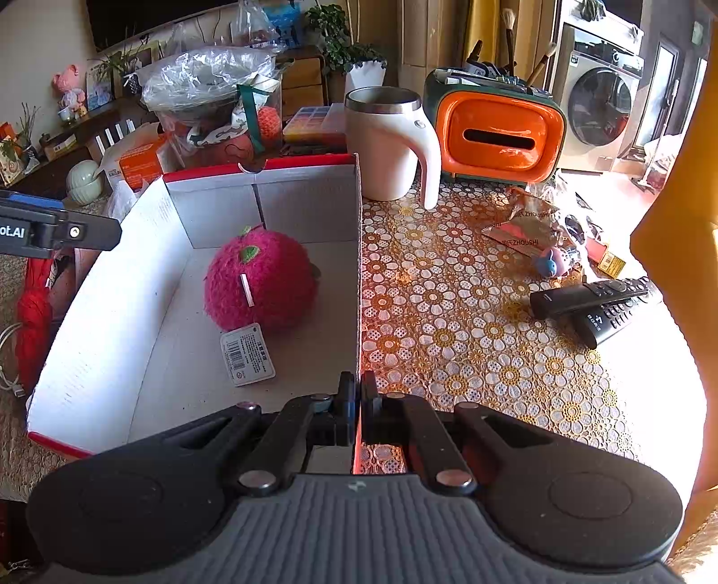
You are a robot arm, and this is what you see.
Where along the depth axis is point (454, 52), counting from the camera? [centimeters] about 118.6 centimeters
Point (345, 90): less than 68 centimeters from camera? no
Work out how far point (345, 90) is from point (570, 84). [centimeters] about 109.5 centimeters
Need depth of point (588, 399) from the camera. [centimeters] about 23.2 centimeters
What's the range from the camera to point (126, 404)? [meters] about 0.226 meters
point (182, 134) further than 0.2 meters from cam yes
